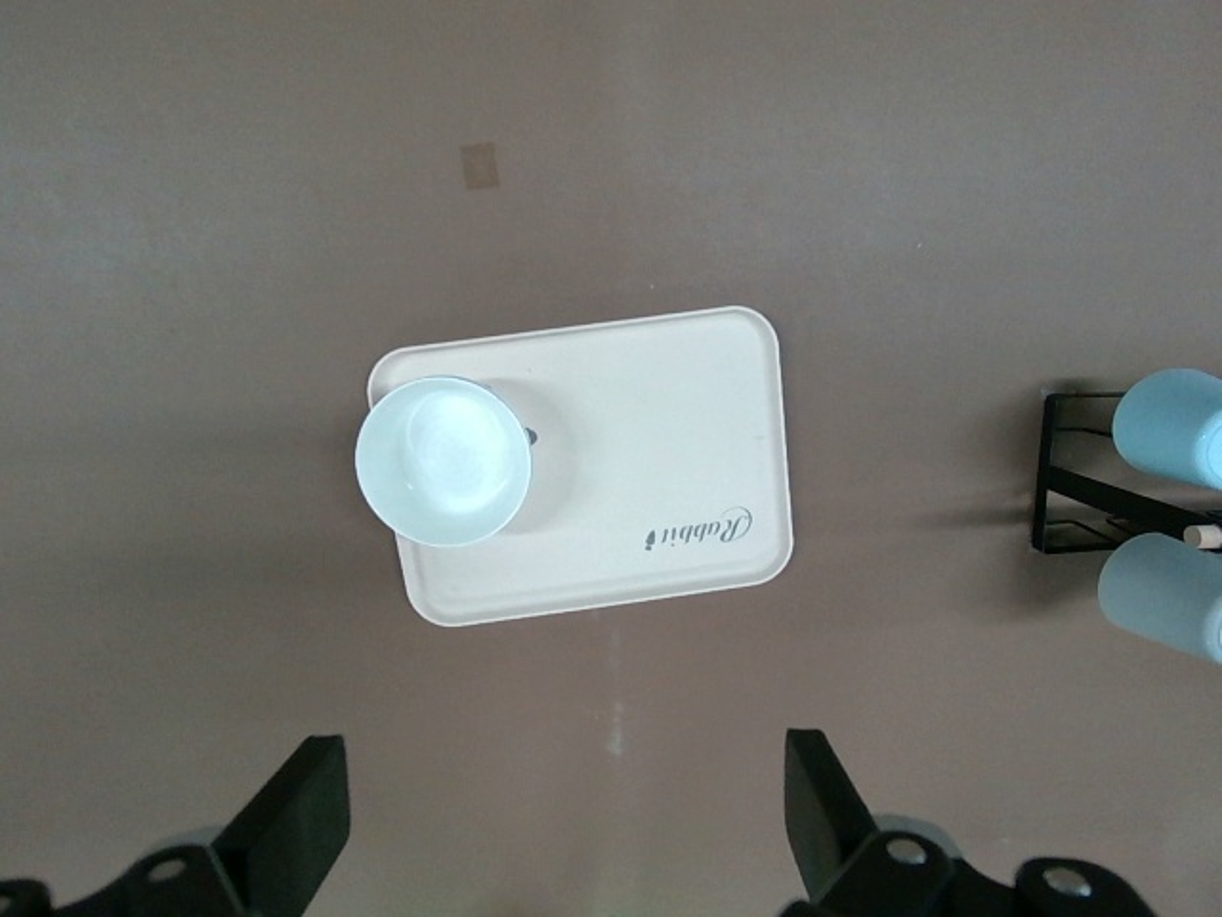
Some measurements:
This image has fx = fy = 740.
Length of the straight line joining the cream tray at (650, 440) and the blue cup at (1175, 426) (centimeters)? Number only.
35
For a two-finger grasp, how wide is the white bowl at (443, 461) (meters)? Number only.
0.12
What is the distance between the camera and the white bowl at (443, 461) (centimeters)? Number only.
55
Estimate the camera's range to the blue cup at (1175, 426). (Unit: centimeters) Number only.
47
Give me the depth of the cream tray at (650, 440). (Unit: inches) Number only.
23
